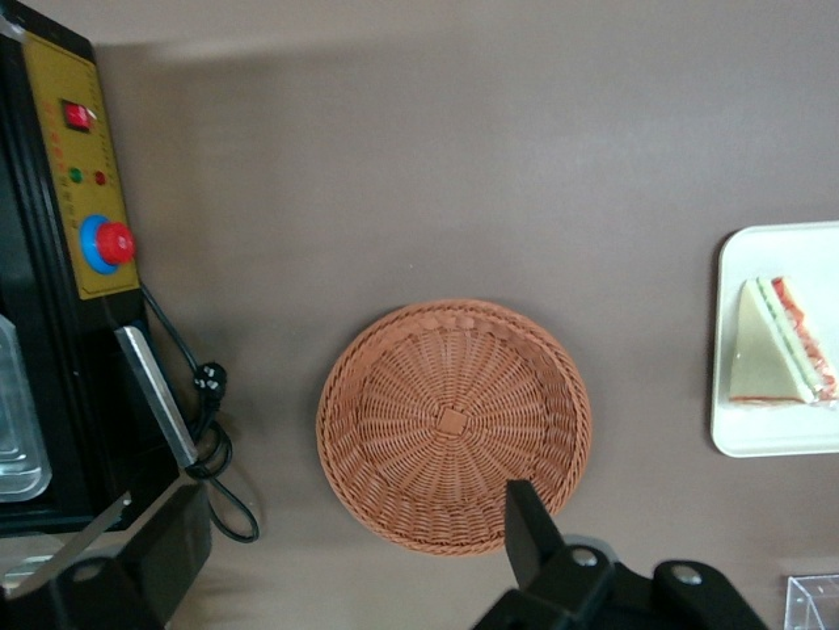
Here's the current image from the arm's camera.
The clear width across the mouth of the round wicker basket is 27 cm.
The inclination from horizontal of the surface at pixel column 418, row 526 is 56°.
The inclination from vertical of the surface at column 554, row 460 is 32°.
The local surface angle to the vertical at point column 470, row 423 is 87°.
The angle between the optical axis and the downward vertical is 11°.
